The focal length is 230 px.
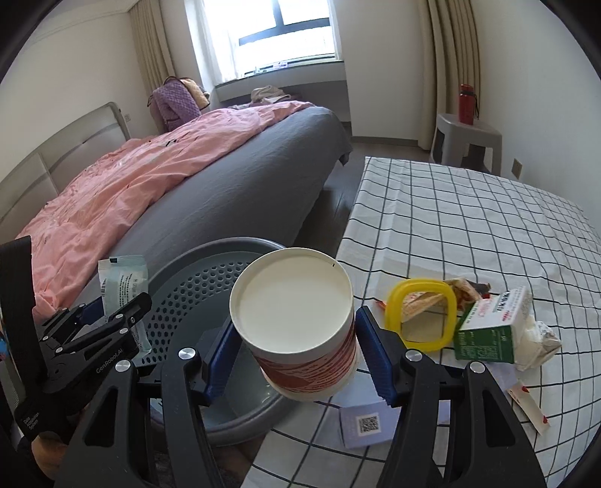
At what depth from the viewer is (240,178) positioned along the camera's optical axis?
0.48 metres

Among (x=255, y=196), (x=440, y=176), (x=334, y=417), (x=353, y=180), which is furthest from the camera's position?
(x=353, y=180)

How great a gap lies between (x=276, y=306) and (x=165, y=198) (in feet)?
1.49

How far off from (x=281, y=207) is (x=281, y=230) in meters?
0.06

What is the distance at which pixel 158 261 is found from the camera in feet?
1.04

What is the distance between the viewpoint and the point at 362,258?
0.28m

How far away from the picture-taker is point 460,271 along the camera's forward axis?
23.6 centimetres

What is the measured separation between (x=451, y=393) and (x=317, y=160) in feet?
2.79

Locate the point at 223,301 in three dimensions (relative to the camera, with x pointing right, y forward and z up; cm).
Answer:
(-13.2, 37.1, -8.6)

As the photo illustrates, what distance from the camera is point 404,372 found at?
66mm

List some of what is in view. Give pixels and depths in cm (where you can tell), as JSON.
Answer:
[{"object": "checked tablecloth table", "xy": [469, 225], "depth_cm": 29.1}, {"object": "yellow ring lid", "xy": [420, 311]}, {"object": "QR-code box", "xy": [364, 424], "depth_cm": 11.5}]

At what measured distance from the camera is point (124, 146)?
1.40 metres

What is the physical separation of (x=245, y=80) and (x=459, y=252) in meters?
2.49

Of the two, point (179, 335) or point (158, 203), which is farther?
point (158, 203)

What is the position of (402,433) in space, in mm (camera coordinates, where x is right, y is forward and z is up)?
(26, 40, -46)

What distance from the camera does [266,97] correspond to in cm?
182.0

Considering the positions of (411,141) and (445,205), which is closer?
(445,205)

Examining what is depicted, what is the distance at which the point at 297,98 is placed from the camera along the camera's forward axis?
1.93m
